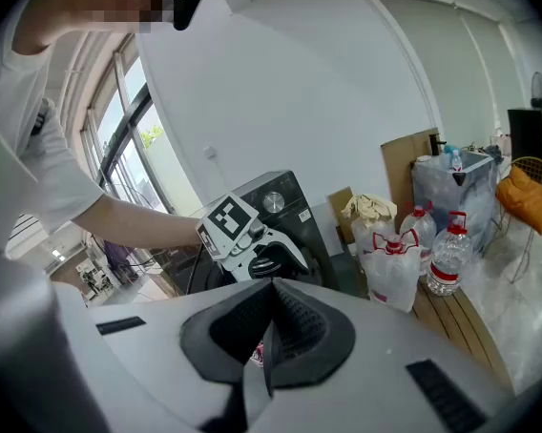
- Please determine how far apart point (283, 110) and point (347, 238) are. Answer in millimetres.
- 1224mm
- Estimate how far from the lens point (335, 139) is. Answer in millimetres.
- 964mm
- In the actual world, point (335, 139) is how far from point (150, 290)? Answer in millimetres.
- 3433mm
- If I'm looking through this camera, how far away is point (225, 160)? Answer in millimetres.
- 1218mm
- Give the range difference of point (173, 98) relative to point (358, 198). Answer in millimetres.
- 199mm
